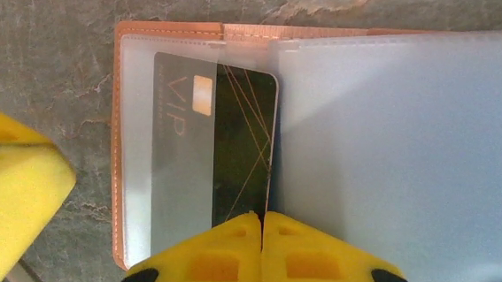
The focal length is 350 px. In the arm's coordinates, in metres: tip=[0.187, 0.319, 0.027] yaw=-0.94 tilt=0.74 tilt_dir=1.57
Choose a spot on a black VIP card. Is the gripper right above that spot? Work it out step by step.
Black VIP card: pixel (243, 148)
Where the gripper would land: (284, 220)
Gap right in the image ≈ -0.011 m
Gap up in the image ≈ 0.020 m
Image right, in the arm's axes = (cos(yaw), sin(yaw)) = (cos(-0.94), sin(-0.94)) = (0.590, -0.808)
Image up, in the arm's axes = (-sin(yaw), cos(yaw)) = (0.808, 0.590)
Move = gap right × image right + gap up × image up = -0.011 × (0.590, -0.808) + 0.020 × (0.808, 0.590) = (0.010, 0.021) m
Target = tip + move = (0.187, 0.319) + (0.010, 0.021) = (0.197, 0.340) m
Distance to move = √(0.010² + 0.021²) = 0.023 m
Lined up (within 0.02 m)? 0.023 ≥ 0.02, so no
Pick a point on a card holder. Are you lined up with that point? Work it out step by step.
Card holder: pixel (402, 175)
Where the gripper would land: (284, 220)
Gap right in the image ≈ 0.033 m
Gap up in the image ≈ 0.018 m
Image right, in the arm's axes = (cos(yaw), sin(yaw)) = (cos(-0.94), sin(-0.94)) = (0.590, -0.808)
Image up, in the arm's axes = (-sin(yaw), cos(yaw)) = (0.808, 0.590)
Move = gap right × image right + gap up × image up = 0.033 × (0.590, -0.808) + 0.018 × (0.808, 0.590) = (0.034, -0.016) m
Target = tip + move = (0.187, 0.319) + (0.034, -0.016) = (0.221, 0.303) m
Distance to move = √(0.034² + (-0.016)²) = 0.038 m
Lined up (within 0.02 m)? 0.038 ≥ 0.02, so no
